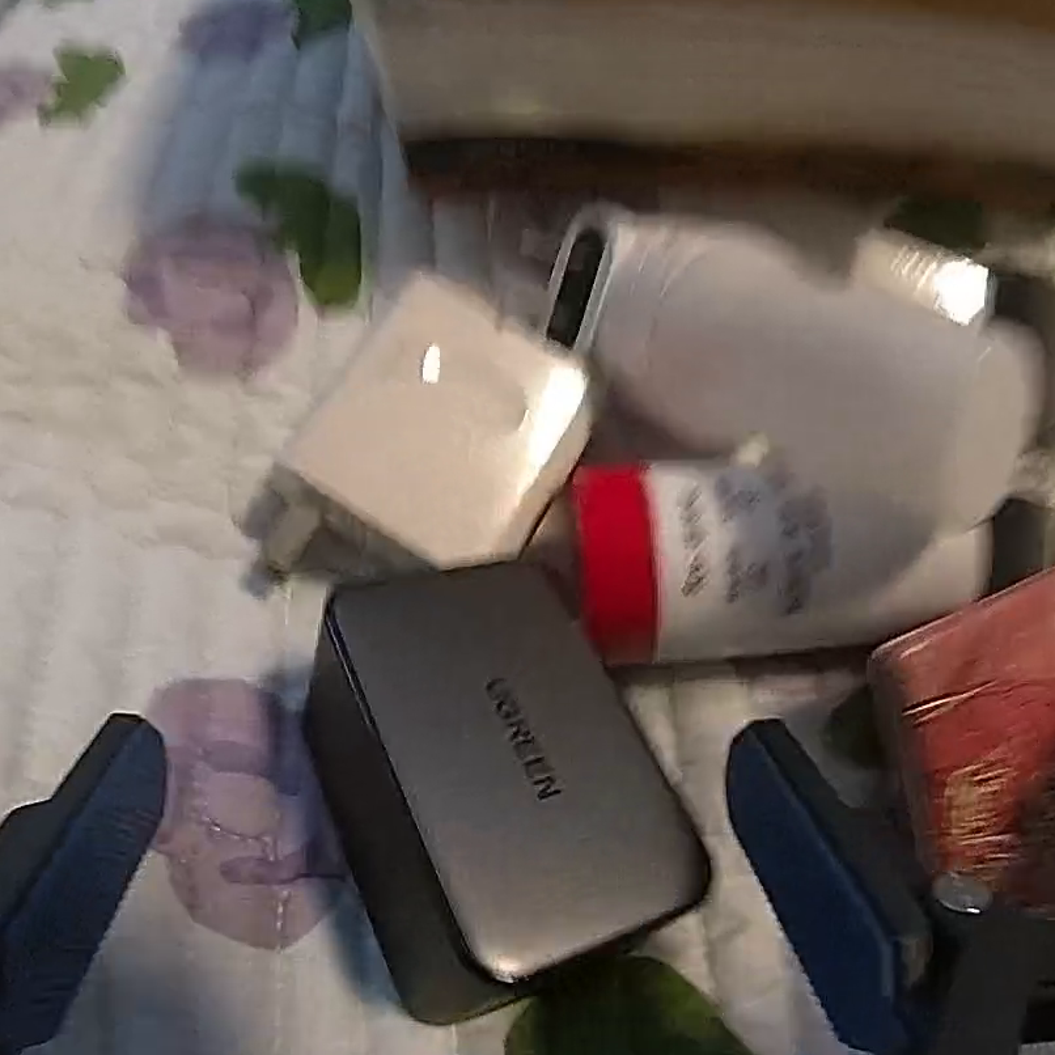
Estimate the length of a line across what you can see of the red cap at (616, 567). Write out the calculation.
Physical size: about 3.1 cm
Edges: (608, 467), (624, 661)
Size in pixels = sqrt((624 - 608)^2 + (661 - 467)^2) = 195 px
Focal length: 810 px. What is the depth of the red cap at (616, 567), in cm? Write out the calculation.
Depth = focal length * physical size / size in pixels = 810 * 3.1 / 195 = 12.9 cm
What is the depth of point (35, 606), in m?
0.14
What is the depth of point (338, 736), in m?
0.11
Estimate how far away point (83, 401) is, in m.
0.16
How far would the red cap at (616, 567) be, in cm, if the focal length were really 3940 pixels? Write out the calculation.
Depth = focal length * physical size / size in pixels = 3940 * 3.1 / 195 = 62.6 cm
